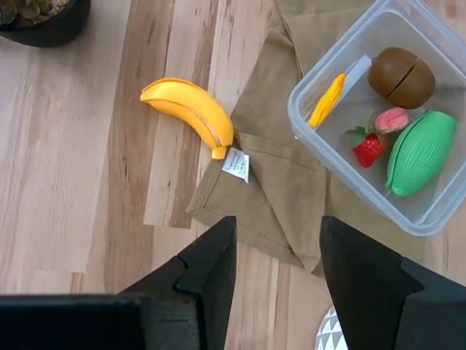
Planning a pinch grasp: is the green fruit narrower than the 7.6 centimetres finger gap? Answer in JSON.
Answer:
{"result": true}
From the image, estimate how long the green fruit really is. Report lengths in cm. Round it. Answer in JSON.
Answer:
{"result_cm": 9}
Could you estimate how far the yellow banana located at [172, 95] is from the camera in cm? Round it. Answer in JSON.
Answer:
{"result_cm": 29}
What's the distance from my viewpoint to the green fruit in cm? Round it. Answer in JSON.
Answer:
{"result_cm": 30}
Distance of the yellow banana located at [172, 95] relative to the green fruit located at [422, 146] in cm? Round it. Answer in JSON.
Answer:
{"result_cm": 24}
